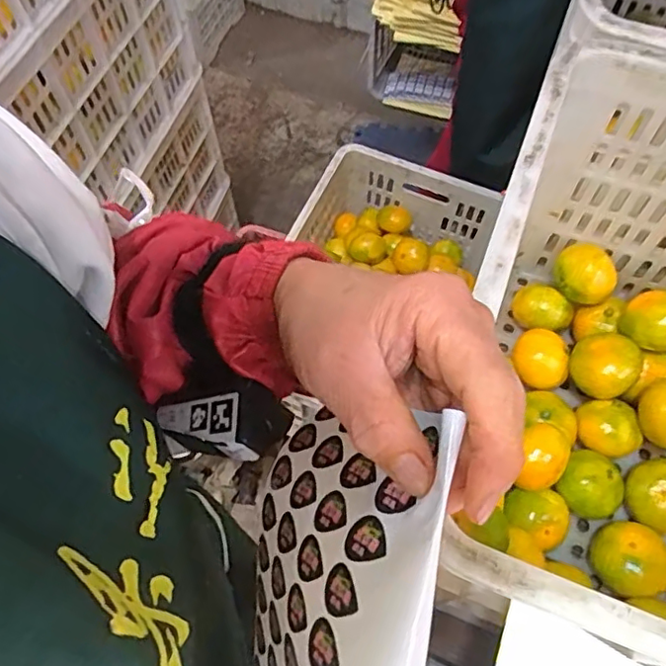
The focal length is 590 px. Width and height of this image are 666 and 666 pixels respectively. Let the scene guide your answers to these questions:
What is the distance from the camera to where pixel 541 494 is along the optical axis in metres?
0.539

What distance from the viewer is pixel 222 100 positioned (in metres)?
2.075

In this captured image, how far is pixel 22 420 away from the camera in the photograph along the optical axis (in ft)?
0.612

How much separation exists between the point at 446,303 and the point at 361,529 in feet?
0.287

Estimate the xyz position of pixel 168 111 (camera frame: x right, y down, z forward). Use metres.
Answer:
(-0.296, -0.399, 1.055)

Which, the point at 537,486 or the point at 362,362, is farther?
the point at 537,486

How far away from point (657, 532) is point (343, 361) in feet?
1.585

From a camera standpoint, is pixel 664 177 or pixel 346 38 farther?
pixel 346 38

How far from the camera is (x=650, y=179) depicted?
1.813 ft

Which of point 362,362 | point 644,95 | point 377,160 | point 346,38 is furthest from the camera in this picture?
point 346,38

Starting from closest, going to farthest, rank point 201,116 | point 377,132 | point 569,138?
1. point 569,138
2. point 201,116
3. point 377,132

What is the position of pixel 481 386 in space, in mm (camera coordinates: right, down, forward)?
(47, 17, 184)

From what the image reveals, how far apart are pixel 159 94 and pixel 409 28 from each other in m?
0.988

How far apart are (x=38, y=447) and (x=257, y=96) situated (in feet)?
6.880

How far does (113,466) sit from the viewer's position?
21.7 cm

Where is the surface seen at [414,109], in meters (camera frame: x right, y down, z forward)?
(0.281, -0.773, 2.024)

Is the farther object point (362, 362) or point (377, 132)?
point (377, 132)

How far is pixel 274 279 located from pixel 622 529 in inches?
18.01

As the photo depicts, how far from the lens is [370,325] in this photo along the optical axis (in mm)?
212

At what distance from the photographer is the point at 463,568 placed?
0.937 feet

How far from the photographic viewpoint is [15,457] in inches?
7.09

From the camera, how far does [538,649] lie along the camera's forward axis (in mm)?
338

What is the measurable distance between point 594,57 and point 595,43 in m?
0.010
